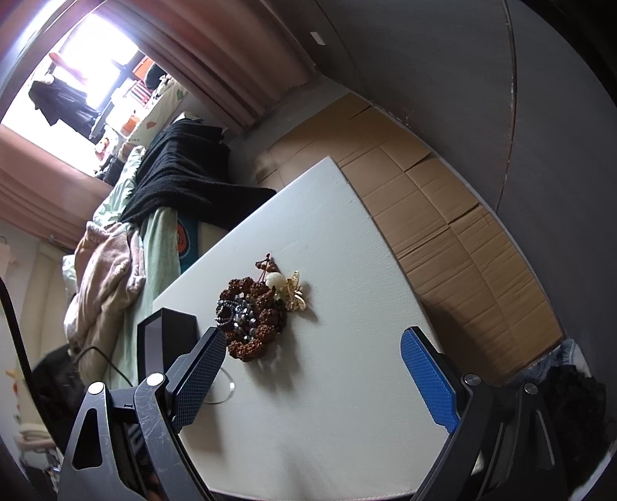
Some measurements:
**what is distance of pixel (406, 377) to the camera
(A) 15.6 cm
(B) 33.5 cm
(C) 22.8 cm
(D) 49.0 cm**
A

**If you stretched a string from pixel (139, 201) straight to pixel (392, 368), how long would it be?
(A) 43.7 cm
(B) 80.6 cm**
B

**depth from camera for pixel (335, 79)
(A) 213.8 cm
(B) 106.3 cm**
B

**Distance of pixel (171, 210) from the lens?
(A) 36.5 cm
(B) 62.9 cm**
B

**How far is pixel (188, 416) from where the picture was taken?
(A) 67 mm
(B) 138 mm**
A

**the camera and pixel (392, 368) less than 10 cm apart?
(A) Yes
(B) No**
B

